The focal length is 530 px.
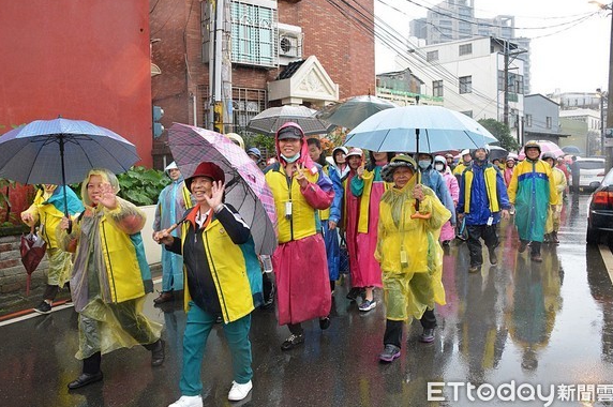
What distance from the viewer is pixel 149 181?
9750mm

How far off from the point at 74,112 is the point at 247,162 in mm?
7836

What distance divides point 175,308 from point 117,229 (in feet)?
8.17

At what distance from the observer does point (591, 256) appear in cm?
907

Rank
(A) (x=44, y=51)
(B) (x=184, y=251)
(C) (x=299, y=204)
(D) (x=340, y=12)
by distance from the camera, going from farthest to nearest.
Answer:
(D) (x=340, y=12) > (A) (x=44, y=51) > (C) (x=299, y=204) > (B) (x=184, y=251)

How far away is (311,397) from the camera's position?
12.9 feet

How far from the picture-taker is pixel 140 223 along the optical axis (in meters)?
4.18

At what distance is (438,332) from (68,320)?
4040 mm

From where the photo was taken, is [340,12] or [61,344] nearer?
[61,344]

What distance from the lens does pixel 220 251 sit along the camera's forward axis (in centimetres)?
359

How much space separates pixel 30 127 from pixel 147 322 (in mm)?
1837

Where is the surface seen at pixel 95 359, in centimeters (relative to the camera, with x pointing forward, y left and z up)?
(427, 169, -125)

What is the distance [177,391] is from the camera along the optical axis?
4071 mm

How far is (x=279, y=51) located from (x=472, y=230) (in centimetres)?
1199

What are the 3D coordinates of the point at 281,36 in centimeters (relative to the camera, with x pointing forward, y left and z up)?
(1878, 89, 588)

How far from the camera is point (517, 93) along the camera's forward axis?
162ft

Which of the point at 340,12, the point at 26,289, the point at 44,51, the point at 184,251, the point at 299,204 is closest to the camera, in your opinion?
the point at 184,251

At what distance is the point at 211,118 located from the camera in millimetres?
10065

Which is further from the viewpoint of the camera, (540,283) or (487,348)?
(540,283)

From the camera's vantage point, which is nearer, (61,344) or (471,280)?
(61,344)

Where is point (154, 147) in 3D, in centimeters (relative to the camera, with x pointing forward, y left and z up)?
(1523, 434, 161)

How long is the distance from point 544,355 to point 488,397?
109 cm

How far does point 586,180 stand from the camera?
2425 cm
